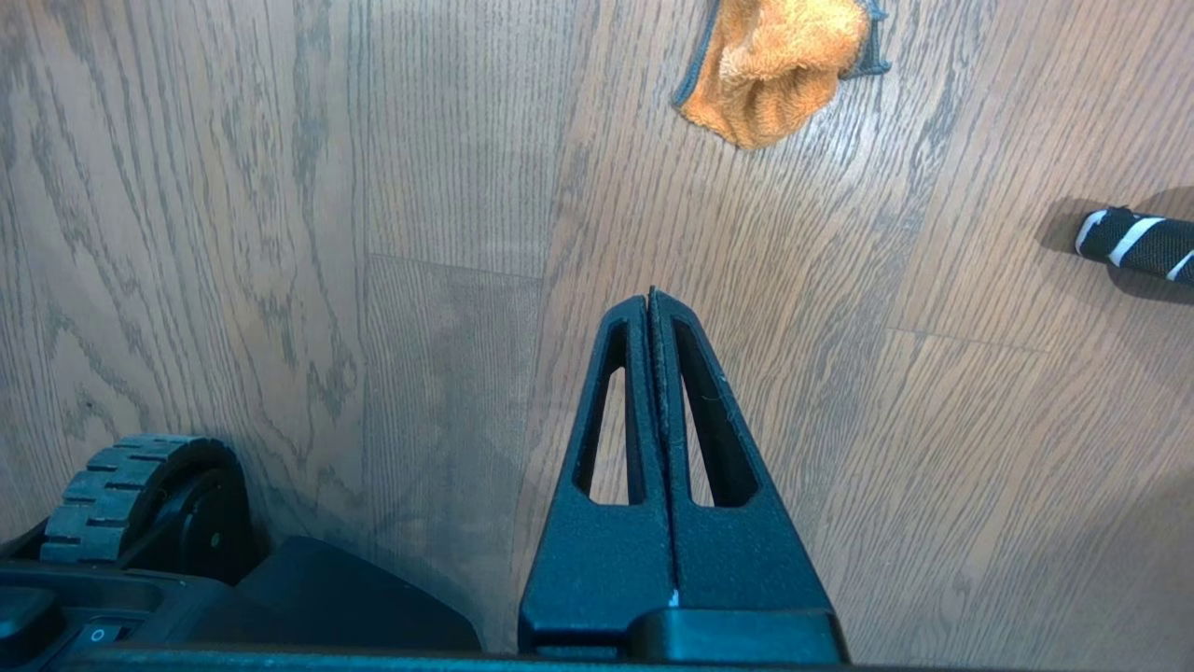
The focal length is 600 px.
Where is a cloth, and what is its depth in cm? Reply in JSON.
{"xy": [774, 65], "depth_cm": 29.8}
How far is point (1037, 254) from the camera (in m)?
0.405
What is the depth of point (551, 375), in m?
0.460
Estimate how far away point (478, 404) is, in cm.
47.1
